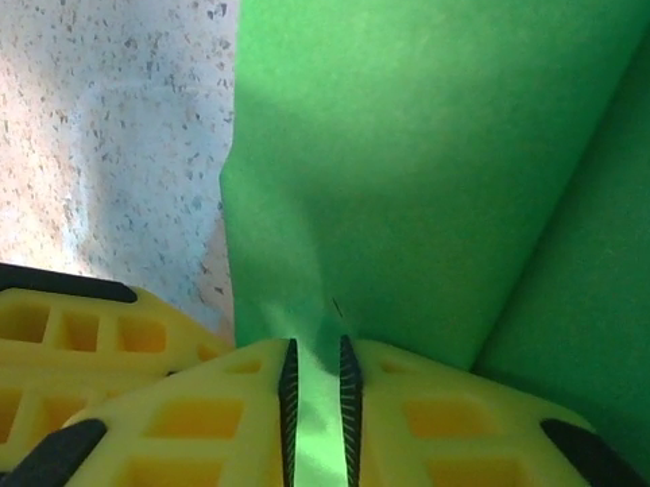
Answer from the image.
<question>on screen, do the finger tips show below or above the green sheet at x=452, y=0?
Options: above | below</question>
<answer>below</answer>
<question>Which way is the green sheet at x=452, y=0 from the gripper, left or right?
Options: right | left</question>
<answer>right</answer>
